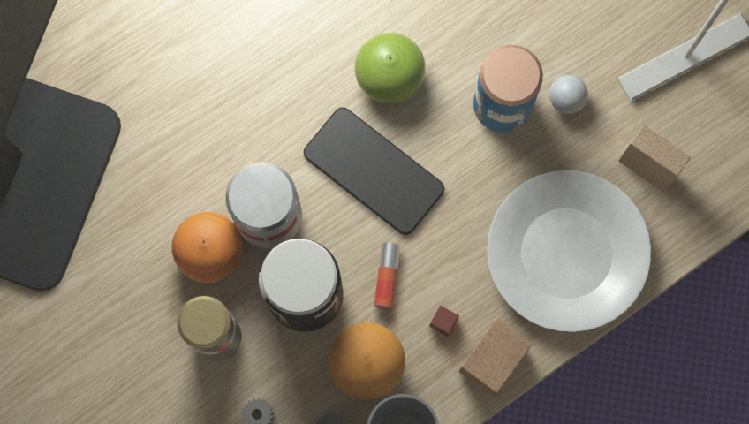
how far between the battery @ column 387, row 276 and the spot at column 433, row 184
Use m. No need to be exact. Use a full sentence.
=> A straight line from the battery @ column 387, row 276 to the spot at column 433, row 184 would be 0.1 m long.
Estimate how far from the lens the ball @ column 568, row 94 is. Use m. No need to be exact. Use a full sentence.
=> The ball @ column 568, row 94 sits 1.6 m from the camera.
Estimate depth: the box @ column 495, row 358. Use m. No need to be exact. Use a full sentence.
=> The camera depth at the box @ column 495, row 358 is 1.5 m.
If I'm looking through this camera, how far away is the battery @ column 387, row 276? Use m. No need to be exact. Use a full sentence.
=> The camera is separated from the battery @ column 387, row 276 by 1.6 m.
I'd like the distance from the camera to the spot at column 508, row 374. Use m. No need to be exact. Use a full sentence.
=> In this image, the depth of the spot at column 508, row 374 is roughly 1.5 m.
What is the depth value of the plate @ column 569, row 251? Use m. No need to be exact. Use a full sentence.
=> The z-distance from the camera to the plate @ column 569, row 251 is 1.6 m.
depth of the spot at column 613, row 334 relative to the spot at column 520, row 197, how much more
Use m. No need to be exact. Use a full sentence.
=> Subtracting the depth of the spot at column 520, row 197 from that of the spot at column 613, row 334 gives 0.7 m.
